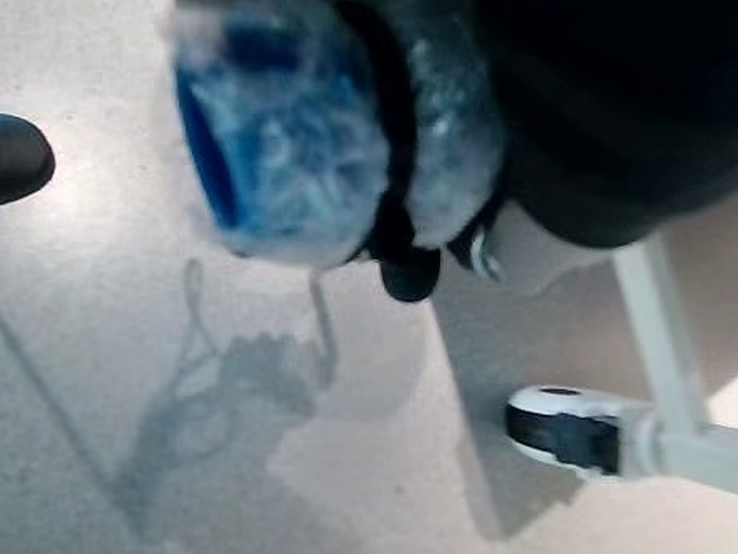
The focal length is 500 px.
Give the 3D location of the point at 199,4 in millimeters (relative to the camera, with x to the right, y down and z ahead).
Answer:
(-27, -44, 84)

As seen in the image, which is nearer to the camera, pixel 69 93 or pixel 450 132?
pixel 450 132

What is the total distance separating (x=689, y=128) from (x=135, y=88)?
0.476 meters

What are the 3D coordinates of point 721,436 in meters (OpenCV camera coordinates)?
(0.290, 0.131, 0.394)

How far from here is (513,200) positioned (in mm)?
94

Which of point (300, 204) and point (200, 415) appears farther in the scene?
point (200, 415)

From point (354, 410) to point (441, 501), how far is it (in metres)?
0.139

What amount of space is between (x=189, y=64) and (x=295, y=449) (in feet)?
1.385

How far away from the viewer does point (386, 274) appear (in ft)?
0.433

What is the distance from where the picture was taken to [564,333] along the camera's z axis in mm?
605

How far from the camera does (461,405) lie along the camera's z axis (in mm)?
534

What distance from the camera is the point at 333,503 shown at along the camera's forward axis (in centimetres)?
46.6

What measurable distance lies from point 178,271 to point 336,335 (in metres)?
0.153

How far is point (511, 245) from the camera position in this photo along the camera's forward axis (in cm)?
10.3

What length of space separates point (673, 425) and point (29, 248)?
542 millimetres

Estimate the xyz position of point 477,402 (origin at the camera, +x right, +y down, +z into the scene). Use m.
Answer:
(0.120, 0.140, 0.543)

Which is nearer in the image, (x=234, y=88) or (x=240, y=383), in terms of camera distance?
(x=234, y=88)

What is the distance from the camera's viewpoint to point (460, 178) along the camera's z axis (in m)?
0.090

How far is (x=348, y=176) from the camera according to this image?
8.3 centimetres

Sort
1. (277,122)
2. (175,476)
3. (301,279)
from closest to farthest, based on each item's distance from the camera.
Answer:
(277,122)
(175,476)
(301,279)

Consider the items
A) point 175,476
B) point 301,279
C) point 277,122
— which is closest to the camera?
point 277,122

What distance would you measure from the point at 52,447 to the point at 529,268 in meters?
0.413

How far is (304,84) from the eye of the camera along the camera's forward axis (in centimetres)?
7.7
